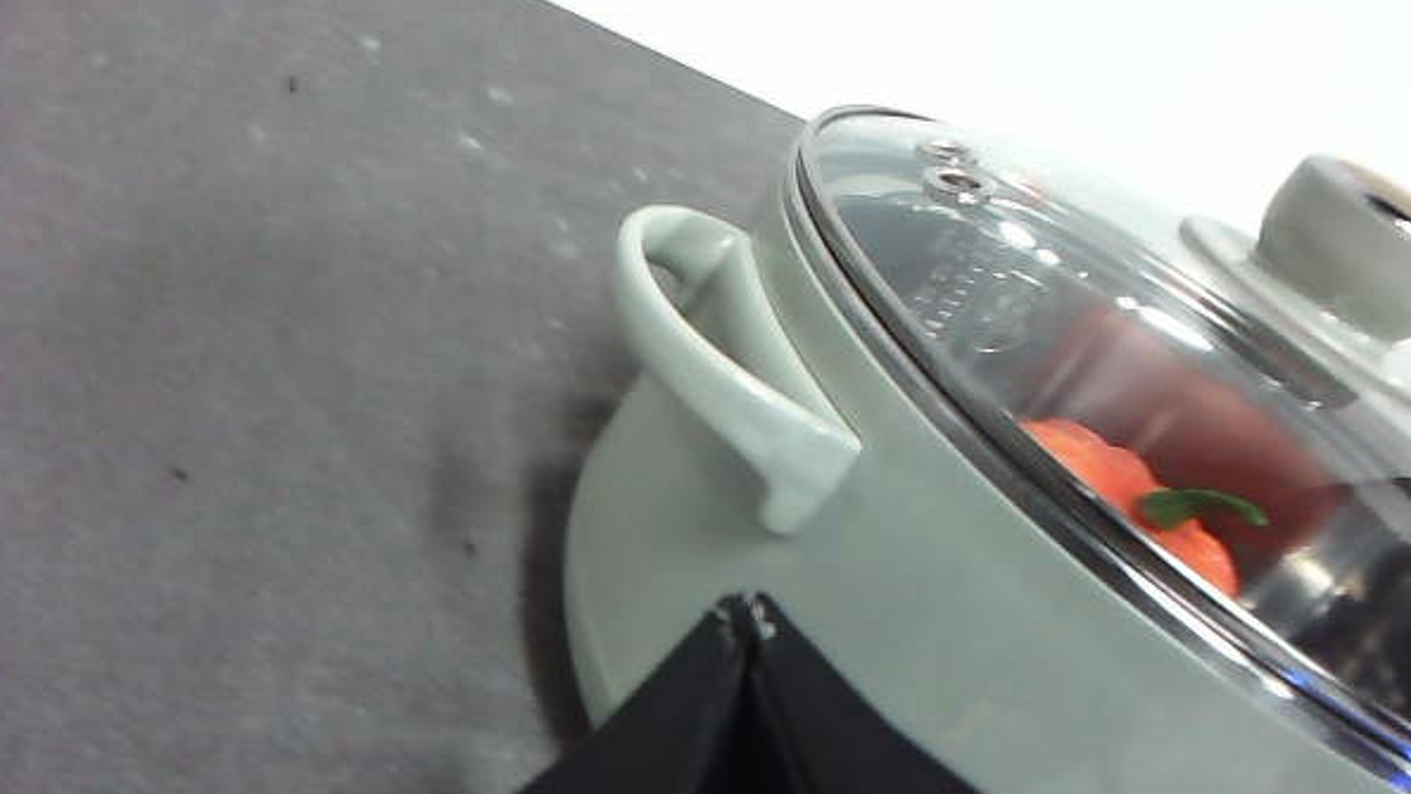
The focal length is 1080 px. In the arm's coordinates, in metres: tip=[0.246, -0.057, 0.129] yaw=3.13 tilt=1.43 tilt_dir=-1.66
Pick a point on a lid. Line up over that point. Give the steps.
Lid: at (1236, 393)
Going straight down, the gripper lands: below the image
Gap right in the image ~ 0.161 m
Gap up in the image ~ 0.183 m
Image right, in the arm's axes = (cos(yaw), sin(yaw)) = (cos(3.13), sin(3.13)) = (-1.000, 0.012)
Image up, in the arm's axes = (-sin(yaw), cos(yaw)) = (-0.012, -1.000)
Move = gap right * image right + gap up * image up = 0.161 * (-1.000, 0.012) + 0.183 * (-0.012, -1.000) = (-0.163, -0.181) m
Goal = tip + move = (0.246, -0.057) + (-0.163, -0.181) = (0.083, -0.238) m
Distance to move = sqrt((-0.163)**2 + (-0.181)**2) = 0.244 m
Lined up before moving (within 0.02 m)? 0.244 >= 0.02, so no
